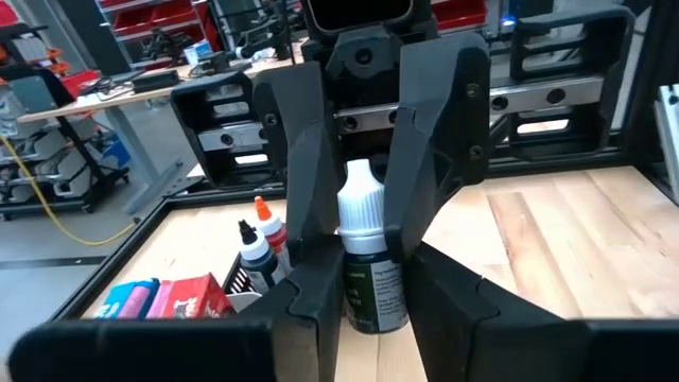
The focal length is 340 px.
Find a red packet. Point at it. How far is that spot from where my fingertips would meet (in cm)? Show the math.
Where the fingertips would meet: at (374, 254), depth ≈ 11.0 cm
Red packet: at (196, 297), depth ≈ 25.2 cm
Ahead = object depth − fingertip depth = 25.2 − 11.0 = 14.2 cm
Right of the fingertips ≈ -11.7 cm
Down from the fingertips ≈ 5.7 cm
Distance = √(ahead² + right² + down²) = √(14.2² + (-11.7)² + 5.7²) = 19.3 cm
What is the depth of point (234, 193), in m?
0.583
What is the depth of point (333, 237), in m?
0.103
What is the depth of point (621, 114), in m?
0.459
